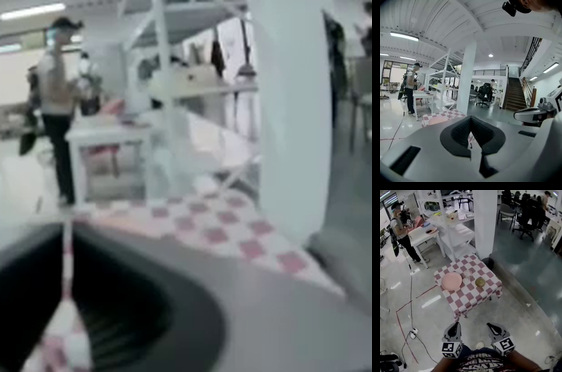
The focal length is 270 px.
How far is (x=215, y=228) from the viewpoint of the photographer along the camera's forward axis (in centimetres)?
90.9

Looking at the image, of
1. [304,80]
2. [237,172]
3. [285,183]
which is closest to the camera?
[304,80]

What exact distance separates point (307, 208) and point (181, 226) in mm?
759

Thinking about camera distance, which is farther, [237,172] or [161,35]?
[237,172]

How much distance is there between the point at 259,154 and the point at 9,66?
433.0cm

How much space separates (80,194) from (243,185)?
117.8cm

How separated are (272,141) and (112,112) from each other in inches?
74.17

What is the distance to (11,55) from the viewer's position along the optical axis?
3.578 meters

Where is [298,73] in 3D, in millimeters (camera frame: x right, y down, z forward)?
(507, -438, 1152)

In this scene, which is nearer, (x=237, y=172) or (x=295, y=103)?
(x=295, y=103)

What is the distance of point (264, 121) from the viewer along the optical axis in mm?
1342

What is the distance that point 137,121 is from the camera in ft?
6.615

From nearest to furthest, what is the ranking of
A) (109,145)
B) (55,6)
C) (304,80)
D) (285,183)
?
1. (304,80)
2. (285,183)
3. (109,145)
4. (55,6)

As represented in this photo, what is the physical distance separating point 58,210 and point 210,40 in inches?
219.59

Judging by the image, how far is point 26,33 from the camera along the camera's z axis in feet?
11.453

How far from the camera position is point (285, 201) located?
1.362 metres

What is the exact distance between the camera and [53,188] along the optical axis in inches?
104.91

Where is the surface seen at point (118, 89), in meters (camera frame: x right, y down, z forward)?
(-1.299, -1.933, 5.231)

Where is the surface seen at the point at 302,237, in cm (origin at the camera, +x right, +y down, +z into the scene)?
(57.1, 26.4, 146.1)

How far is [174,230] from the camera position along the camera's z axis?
0.899 metres

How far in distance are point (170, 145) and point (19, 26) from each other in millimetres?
4112

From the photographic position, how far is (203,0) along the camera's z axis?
122.0 cm

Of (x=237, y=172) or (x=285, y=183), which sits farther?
(x=237, y=172)
